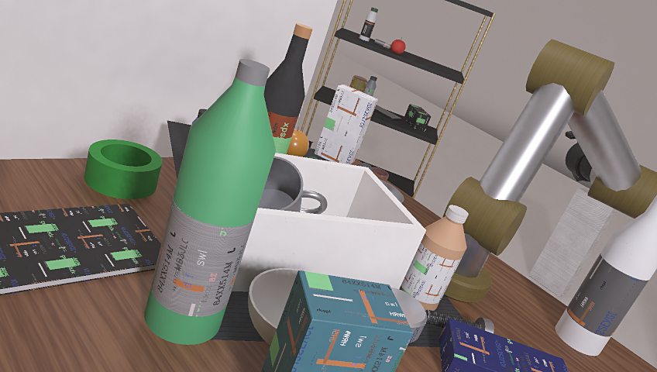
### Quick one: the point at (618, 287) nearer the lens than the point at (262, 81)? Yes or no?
no

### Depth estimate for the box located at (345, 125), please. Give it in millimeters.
1239

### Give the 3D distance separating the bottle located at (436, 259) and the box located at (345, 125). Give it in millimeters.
518

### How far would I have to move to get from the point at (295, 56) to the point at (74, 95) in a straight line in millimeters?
466

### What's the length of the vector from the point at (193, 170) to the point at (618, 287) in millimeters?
662

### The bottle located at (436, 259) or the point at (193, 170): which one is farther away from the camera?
bottle located at (436, 259)

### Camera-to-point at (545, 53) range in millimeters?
863

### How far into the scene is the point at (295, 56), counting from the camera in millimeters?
939

